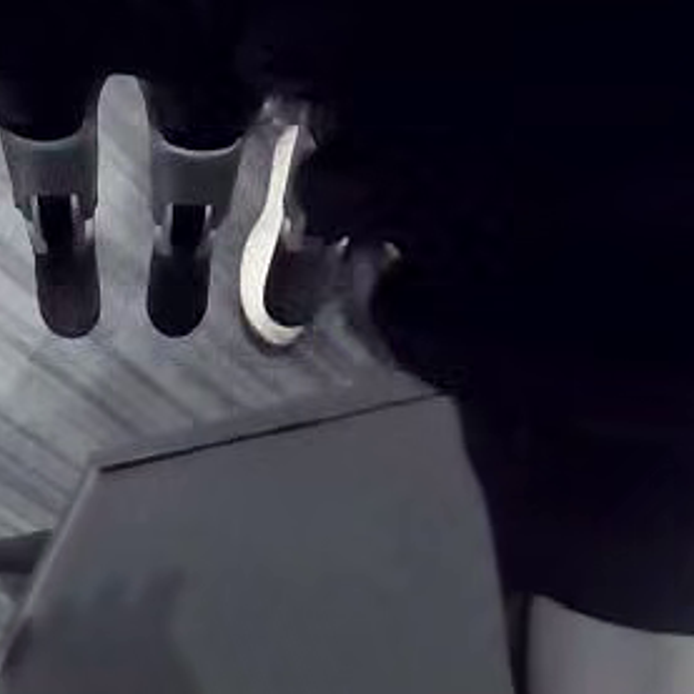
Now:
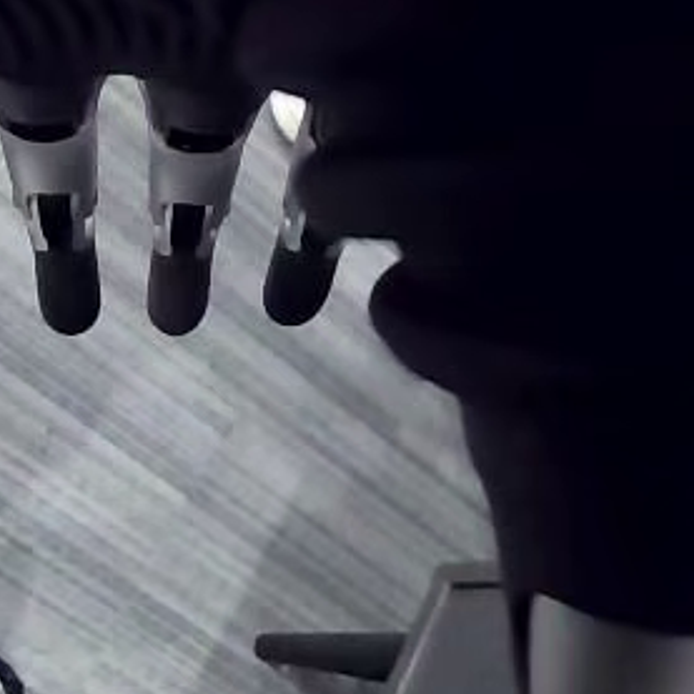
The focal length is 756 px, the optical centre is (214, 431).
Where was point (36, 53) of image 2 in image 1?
on the gripper
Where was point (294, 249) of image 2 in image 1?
moved
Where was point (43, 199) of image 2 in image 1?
on the gripper
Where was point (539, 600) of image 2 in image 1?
on the gripper
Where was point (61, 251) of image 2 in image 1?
on the gripper
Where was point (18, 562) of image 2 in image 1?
out of view
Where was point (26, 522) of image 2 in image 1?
out of view
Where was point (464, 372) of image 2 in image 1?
on the gripper
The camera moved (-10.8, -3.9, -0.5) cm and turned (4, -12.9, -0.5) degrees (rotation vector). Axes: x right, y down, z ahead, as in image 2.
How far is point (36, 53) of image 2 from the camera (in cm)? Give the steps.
Match in image 1: it moves with the camera, so can't triangulate
Estimated depth ≈ 8.6 cm
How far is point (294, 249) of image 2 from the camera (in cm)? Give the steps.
Match in image 1: it moved, so can't triangulate
Estimated depth ≈ 16.6 cm
